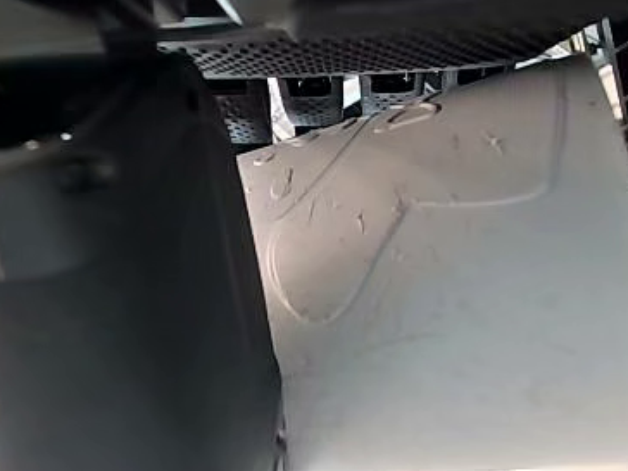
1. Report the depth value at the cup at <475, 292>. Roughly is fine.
80 mm
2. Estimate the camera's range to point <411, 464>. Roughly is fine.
81 mm
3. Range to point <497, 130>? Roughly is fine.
84 mm
